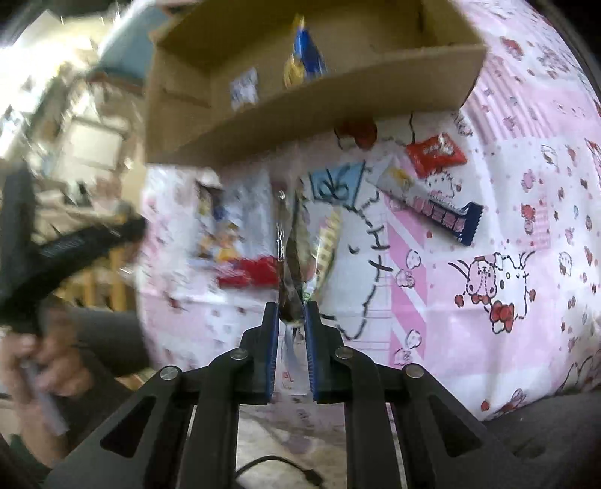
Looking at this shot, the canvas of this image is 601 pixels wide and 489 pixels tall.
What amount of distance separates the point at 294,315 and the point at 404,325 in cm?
7.7

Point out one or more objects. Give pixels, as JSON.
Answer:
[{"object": "thin dark packet", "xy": [291, 278]}]

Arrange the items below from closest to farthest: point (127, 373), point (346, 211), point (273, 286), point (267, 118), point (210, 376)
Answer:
point (210, 376)
point (267, 118)
point (346, 211)
point (273, 286)
point (127, 373)

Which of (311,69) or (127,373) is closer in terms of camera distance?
(311,69)

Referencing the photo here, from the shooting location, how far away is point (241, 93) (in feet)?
0.701

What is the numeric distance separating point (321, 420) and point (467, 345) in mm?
136

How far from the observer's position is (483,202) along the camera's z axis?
0.119 m

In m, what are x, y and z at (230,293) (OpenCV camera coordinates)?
(-0.060, 0.042, 0.221)

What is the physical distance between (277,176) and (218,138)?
7.0cm

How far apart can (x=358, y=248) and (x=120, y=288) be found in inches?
61.25

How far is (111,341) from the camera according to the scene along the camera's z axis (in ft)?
0.888

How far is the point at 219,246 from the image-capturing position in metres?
0.218

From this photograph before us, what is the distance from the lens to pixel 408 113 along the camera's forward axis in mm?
153

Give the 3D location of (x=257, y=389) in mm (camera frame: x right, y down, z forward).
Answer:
(-11, 46, 66)

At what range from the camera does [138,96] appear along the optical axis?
420mm

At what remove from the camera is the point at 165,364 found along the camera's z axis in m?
0.282

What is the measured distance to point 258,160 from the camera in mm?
227

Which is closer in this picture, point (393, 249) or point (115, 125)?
point (393, 249)
